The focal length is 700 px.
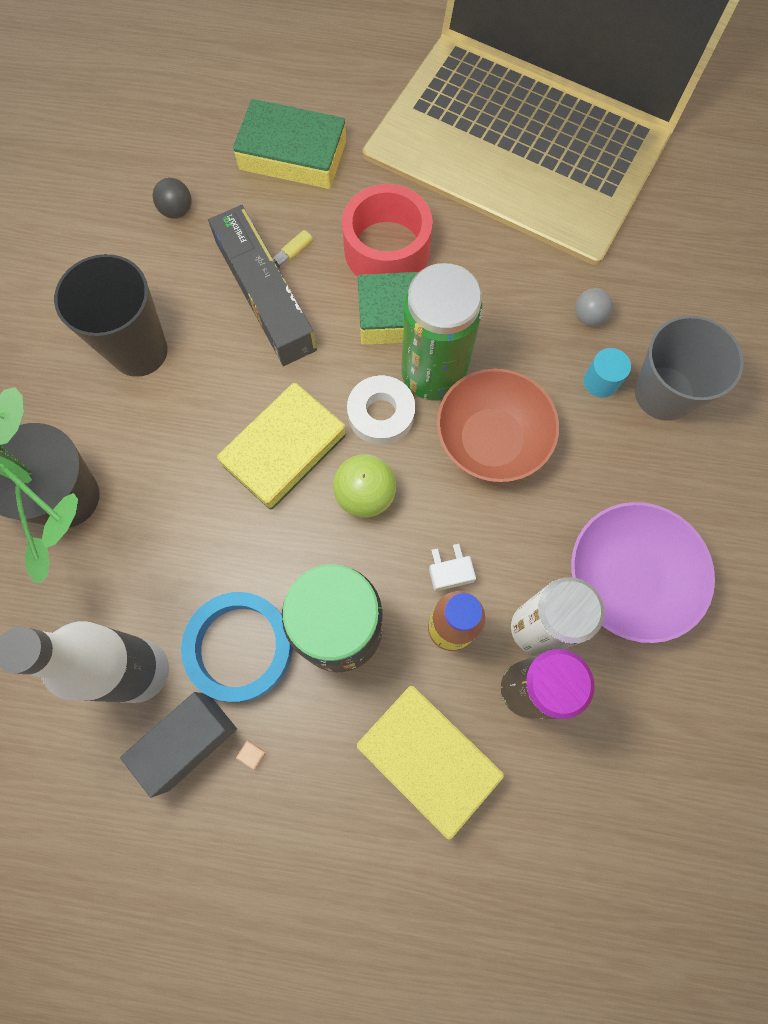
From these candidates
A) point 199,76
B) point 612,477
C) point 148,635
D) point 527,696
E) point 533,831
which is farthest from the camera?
point 199,76

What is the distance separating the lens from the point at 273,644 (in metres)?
0.683

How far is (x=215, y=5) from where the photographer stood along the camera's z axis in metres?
0.910

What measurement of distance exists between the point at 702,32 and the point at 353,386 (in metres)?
0.532

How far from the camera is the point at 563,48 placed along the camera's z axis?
32.55 inches

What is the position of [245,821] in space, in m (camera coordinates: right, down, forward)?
(-0.126, 0.282, 0.639)

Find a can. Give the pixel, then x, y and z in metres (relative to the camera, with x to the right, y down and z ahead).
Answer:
(548, 686), at (0.127, 0.135, 0.542)

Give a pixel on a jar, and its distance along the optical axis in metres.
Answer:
(439, 329), 0.616 metres

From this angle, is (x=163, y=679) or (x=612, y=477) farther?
(x=612, y=477)

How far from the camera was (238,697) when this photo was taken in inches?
25.42

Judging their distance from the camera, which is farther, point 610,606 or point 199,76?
point 199,76

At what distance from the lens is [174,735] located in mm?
606

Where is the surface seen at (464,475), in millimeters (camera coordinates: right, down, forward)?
(84, -38, 731)

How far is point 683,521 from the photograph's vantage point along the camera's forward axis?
68.1 cm

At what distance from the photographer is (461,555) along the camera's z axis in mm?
695

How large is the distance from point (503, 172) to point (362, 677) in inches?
23.60

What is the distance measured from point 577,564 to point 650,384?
7.68 inches

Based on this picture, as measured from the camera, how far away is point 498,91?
2.804ft

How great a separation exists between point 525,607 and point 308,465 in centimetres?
25.8
